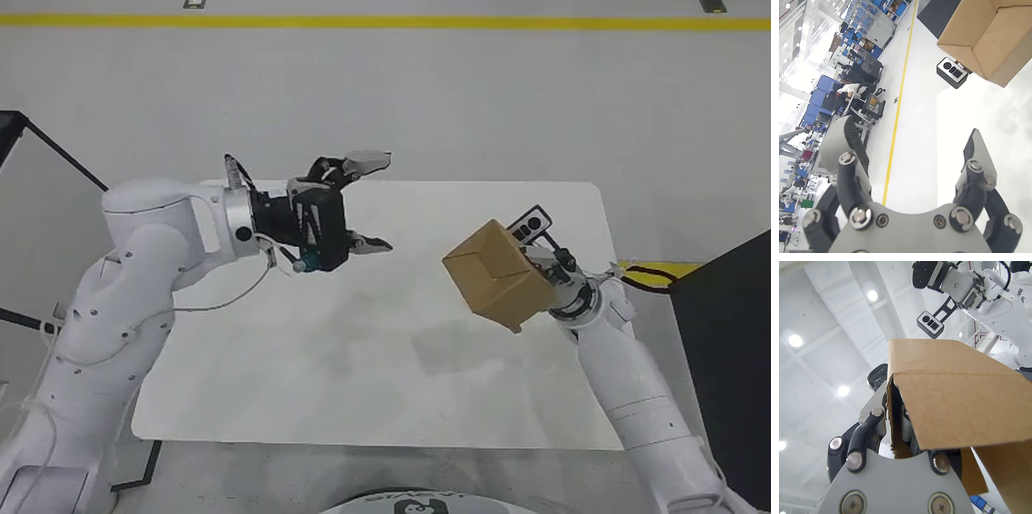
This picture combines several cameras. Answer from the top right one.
**Question:** Identify the one closer to the camera: the surface at column 820, row 174 or the surface at column 799, row 87. Tell me briefly.
**Answer:** Going with the surface at column 820, row 174.

**Question:** How much distance separates the camera from the surface at column 883, row 168, in feet? Tell me briefly.
**Answer:** I'd say 7.5 feet.

**Question:** Please tell me the depth of the surface at column 794, row 40 as seen from the camera. Give it in feet. Tell me briefly.
**Answer:** Its depth is about 26.7 feet.

**Question:** How do the surface at column 797, row 241 and the surface at column 783, row 170 compare, which is closer to the camera? Tell me briefly.
**Answer:** The surface at column 797, row 241 is the nearer one.

